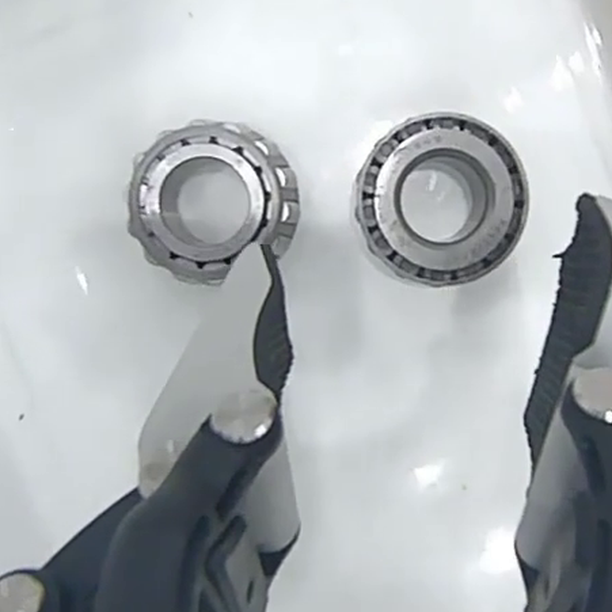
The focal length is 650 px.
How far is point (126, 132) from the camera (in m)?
0.152
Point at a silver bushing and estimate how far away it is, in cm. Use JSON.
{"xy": [193, 239], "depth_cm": 14.5}
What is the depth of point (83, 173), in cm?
15.2
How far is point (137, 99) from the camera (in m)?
0.152
